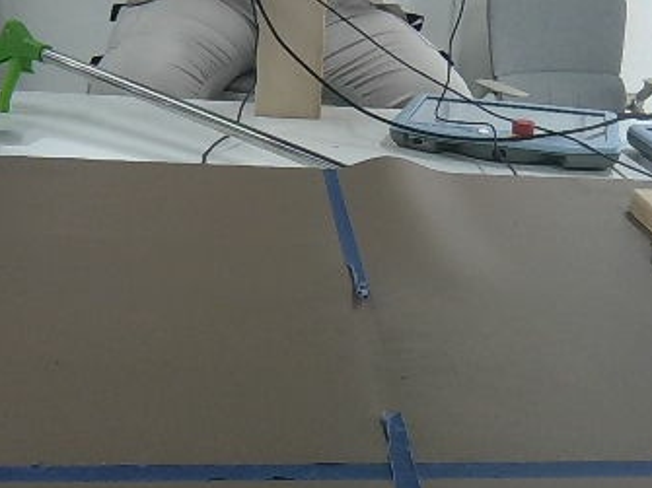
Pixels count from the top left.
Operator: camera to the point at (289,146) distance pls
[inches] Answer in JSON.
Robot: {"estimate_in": 39.5}
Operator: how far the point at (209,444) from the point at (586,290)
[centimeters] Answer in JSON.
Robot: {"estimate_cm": 25.7}
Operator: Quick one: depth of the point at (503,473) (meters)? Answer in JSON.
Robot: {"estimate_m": 0.341}
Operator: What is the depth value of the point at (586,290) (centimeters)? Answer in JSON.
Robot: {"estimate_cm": 51.1}
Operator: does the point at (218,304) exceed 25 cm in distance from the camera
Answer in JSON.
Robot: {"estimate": true}
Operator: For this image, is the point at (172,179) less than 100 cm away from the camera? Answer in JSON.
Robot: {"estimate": true}
